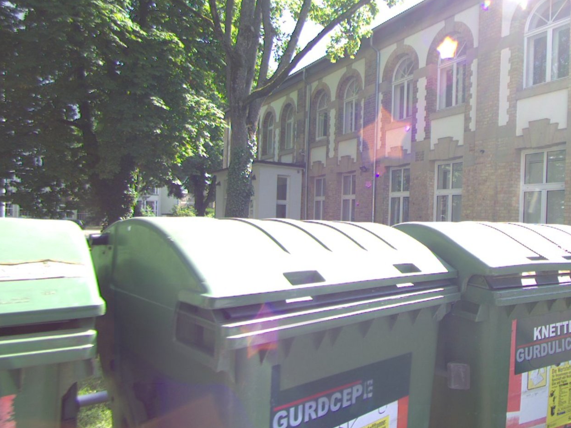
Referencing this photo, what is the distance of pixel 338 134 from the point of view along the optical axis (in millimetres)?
17246

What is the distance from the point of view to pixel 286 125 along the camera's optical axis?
22058 millimetres

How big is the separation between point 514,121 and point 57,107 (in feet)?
47.3

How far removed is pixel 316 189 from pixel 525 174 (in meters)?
9.97

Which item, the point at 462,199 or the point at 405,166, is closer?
the point at 462,199

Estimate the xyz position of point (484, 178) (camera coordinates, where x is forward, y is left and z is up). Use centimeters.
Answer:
(1087, -504, 86)

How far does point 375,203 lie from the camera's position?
15.0 metres

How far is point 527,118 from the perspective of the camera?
981 centimetres

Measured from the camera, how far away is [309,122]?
1930 cm

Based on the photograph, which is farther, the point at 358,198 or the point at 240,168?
the point at 358,198

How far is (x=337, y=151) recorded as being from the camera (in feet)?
56.8

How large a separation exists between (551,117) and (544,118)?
0.14 meters

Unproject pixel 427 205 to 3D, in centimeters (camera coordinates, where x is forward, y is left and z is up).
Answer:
(1297, -422, 24)

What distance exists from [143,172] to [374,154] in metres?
7.30

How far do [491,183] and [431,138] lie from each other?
2692 millimetres

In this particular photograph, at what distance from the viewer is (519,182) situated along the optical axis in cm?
1037

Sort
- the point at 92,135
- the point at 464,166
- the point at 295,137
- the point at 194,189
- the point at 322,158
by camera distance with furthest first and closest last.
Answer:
1. the point at 194,189
2. the point at 295,137
3. the point at 322,158
4. the point at 92,135
5. the point at 464,166

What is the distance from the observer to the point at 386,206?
48.9 feet

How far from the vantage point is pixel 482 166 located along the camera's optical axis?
11.0 meters

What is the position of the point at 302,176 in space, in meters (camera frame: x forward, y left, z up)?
(19.54, -0.79, 1.55)

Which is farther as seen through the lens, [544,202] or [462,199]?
[462,199]

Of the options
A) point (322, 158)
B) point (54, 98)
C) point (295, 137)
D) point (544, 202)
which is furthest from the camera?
point (295, 137)

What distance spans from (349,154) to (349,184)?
1192mm
